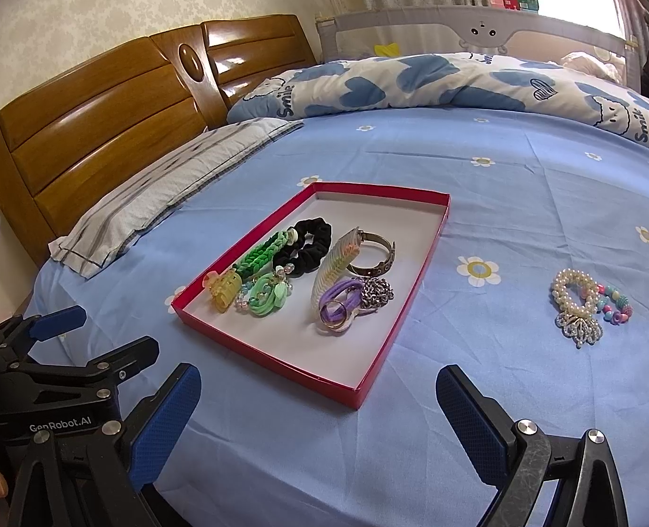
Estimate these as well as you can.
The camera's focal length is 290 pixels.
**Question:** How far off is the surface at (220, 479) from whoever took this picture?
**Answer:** Depth: 15.0 cm.

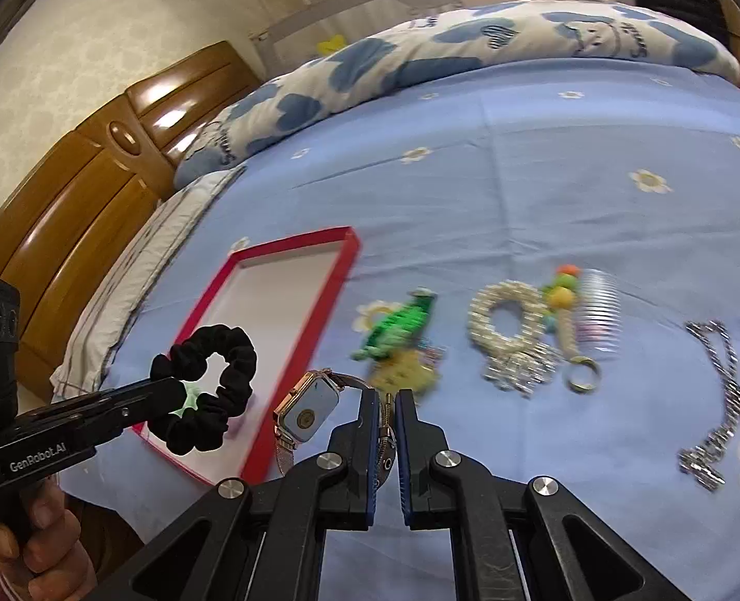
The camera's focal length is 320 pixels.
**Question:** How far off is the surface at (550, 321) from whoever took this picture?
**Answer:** Depth: 19.5 cm.

